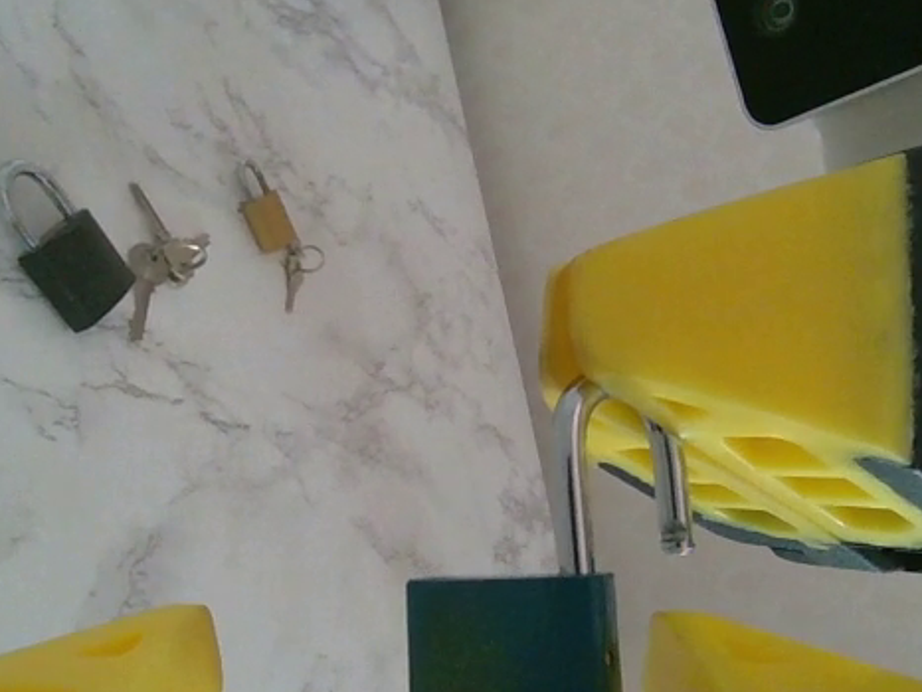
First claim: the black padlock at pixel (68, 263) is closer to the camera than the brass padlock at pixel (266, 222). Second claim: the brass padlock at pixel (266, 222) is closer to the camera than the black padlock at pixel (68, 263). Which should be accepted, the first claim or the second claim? the first claim
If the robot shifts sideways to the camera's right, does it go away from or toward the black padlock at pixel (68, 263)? away from
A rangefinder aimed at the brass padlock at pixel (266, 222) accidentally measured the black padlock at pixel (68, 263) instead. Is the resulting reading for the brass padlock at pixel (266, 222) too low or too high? too low
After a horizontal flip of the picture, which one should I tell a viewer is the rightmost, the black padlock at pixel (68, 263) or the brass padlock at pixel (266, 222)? the black padlock
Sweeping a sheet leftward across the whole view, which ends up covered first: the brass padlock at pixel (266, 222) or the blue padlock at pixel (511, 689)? the blue padlock
